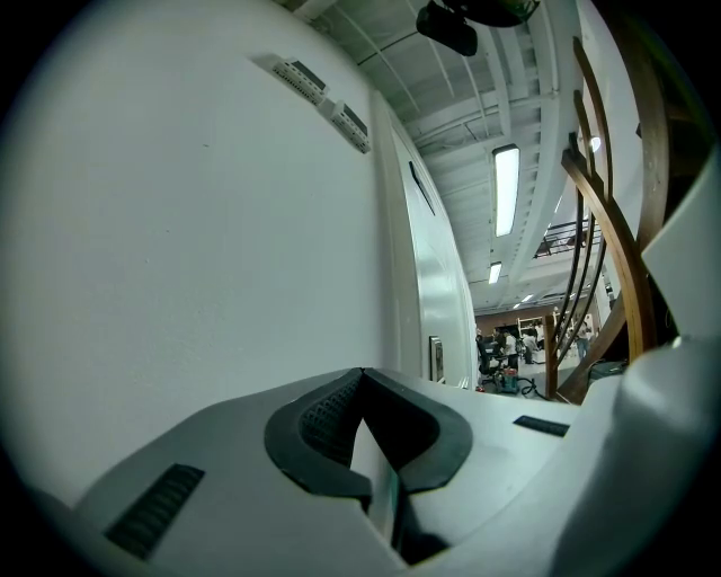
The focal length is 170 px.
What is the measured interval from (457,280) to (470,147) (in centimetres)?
105.5

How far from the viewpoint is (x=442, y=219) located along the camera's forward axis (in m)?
1.067

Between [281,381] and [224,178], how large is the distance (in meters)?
0.136

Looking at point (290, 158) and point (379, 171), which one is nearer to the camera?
point (290, 158)

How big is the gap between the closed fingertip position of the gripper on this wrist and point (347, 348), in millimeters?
42

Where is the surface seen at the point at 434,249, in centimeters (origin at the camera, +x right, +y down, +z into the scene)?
(26.9, -14.0, 59.1)

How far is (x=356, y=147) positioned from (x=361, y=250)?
0.202m

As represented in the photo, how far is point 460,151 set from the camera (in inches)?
40.60

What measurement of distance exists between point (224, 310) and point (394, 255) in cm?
22.8

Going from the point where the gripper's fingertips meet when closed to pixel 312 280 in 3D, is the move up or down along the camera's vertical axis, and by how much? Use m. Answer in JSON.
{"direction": "up", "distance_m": 0.059}

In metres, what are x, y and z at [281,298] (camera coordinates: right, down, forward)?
(-0.053, 0.007, 0.106)

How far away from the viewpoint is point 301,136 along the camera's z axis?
14.1 centimetres

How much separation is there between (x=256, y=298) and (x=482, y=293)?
18.751 ft

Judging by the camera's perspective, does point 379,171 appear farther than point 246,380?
Yes

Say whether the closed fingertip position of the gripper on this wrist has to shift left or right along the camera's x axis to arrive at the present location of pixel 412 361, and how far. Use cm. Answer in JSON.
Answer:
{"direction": "right", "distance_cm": 5.9}

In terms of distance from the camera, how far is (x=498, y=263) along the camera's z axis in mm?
2748

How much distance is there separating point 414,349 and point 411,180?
0.600 m

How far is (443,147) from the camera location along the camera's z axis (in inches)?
42.92

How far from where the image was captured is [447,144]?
106.4 centimetres

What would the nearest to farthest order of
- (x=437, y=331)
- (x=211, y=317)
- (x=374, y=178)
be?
(x=211, y=317) < (x=374, y=178) < (x=437, y=331)

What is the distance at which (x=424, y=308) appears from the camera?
0.361 meters

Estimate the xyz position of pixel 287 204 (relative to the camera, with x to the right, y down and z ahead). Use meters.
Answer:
(-0.058, -0.066, 0.121)

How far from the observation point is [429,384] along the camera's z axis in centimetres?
7.9

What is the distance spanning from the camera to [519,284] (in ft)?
12.486

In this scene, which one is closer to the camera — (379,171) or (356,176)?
(356,176)

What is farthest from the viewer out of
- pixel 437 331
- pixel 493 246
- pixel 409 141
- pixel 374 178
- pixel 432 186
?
pixel 493 246

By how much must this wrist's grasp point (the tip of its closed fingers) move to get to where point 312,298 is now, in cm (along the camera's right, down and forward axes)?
(-4.5, -4.5, 1.7)
